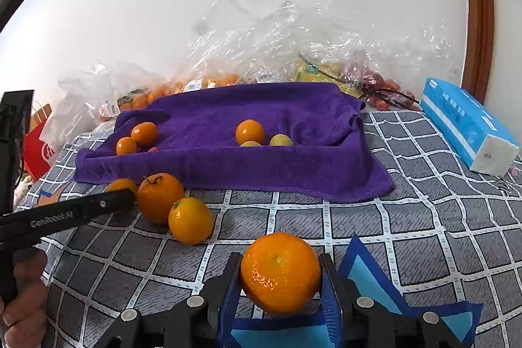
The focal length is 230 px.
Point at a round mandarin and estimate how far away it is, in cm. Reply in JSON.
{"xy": [280, 272], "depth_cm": 9.7}
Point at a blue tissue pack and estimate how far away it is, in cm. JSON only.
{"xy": [466, 128], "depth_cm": 18.8}
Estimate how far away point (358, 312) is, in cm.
7.1
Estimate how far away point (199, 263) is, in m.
0.15
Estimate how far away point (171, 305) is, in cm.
12.0
